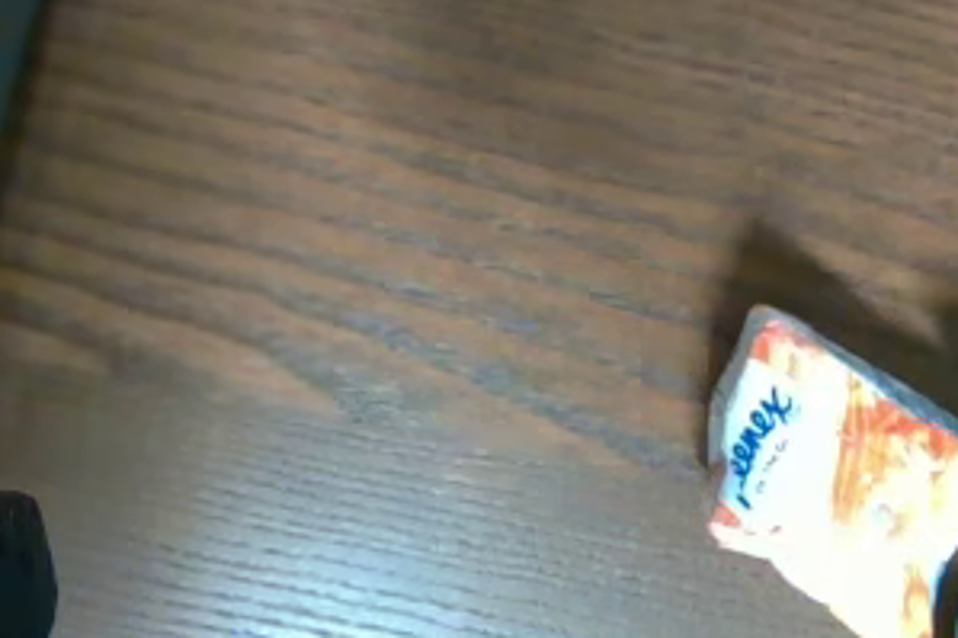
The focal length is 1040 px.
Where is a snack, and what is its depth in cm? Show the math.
Position in the image: (853, 482)
Endpoints: (712, 408), (950, 552)
Size in pixels = √((950 - 712)² + (552 - 408)²) = 278 px
Real size ≈ 5.7 cm
Distance = focal length · real size / size in pixels = 1040 · 5.7 / 278 = 21.3 cm
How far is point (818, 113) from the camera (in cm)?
26.5
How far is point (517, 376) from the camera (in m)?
0.257
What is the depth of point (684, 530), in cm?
25.4
